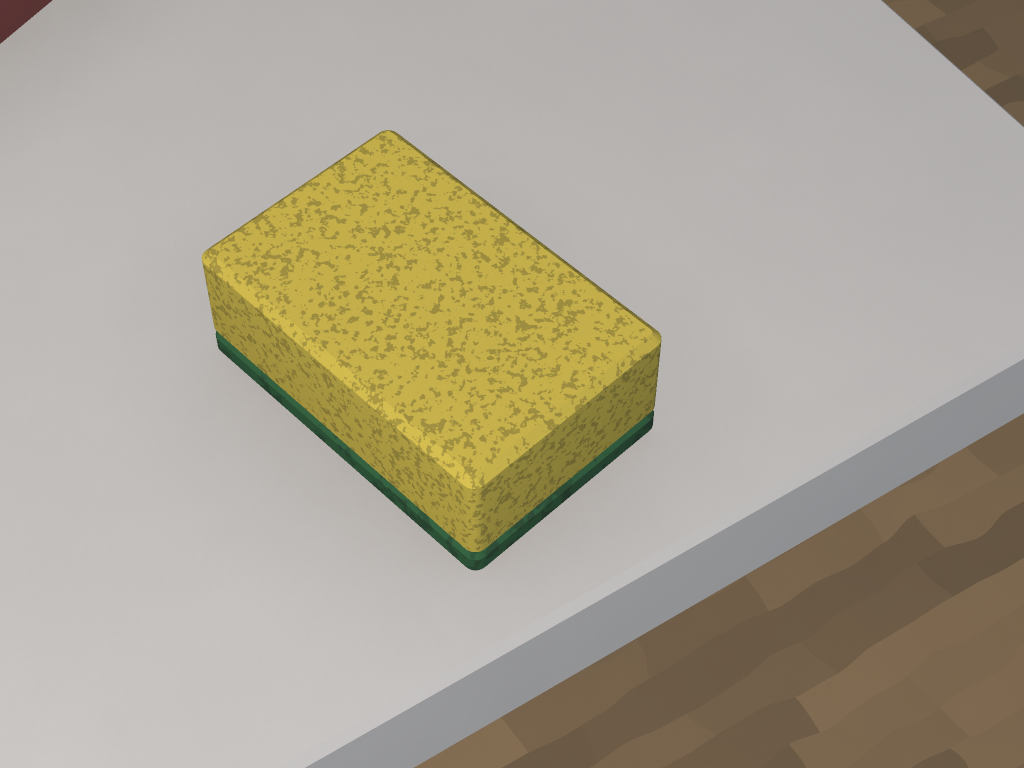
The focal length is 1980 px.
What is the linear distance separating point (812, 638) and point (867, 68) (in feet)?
2.295

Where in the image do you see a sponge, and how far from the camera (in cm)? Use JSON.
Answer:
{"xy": [433, 345], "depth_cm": 40.6}

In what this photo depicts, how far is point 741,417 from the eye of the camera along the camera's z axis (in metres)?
0.436

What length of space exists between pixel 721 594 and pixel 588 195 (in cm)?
72.8

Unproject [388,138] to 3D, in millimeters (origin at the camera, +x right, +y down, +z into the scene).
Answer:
(-27, -55, 441)

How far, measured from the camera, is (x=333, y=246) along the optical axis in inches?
16.61

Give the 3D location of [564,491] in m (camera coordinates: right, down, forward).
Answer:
(0.011, 0.023, 0.418)

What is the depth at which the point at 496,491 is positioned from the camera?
0.393m

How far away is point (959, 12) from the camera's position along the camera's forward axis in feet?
4.867

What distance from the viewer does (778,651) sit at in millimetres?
1153

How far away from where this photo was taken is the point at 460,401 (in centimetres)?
39.7

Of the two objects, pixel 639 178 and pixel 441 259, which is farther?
pixel 639 178

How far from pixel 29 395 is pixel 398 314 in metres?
0.089

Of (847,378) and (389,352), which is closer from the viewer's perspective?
(389,352)

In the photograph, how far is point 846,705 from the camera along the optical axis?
1132 mm

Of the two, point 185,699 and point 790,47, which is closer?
point 185,699

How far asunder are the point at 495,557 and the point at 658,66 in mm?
153

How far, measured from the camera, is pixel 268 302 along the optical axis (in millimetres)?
413
